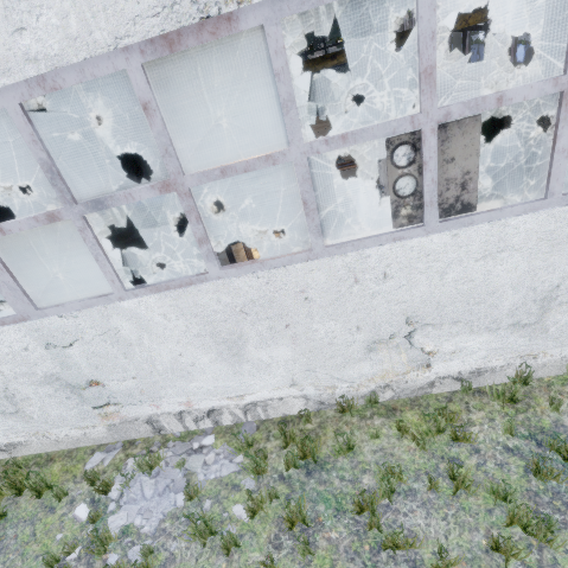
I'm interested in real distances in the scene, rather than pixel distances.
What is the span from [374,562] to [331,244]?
12.0 feet

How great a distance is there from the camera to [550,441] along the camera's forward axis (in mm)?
4782

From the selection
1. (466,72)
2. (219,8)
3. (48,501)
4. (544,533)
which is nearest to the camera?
(219,8)

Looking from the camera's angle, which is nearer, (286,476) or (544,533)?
(544,533)

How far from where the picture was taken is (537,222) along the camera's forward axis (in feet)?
14.4

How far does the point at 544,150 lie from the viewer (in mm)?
8406

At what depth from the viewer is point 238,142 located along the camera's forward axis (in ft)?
30.4

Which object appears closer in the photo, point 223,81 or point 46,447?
point 223,81

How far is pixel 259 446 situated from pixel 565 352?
4.62m

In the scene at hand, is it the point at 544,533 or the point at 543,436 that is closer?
the point at 544,533

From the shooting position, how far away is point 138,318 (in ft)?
16.6

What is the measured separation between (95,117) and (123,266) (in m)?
9.98

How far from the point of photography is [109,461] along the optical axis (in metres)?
6.11

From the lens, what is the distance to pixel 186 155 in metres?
9.42

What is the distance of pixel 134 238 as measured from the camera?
32.8 feet

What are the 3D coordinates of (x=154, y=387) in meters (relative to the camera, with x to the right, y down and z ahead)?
(-2.02, 1.62, 5.75)

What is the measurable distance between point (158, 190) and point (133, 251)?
6678 mm

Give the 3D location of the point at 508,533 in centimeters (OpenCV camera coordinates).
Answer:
(245, 274, 403)

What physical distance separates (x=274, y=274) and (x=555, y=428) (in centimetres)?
418

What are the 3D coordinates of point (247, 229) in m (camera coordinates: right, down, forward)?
(-0.98, -1.39, 10.05)

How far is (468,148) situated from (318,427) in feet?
13.8

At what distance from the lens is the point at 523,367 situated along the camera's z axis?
5521 millimetres

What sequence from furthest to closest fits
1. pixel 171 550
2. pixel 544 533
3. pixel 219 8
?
pixel 171 550 → pixel 544 533 → pixel 219 8
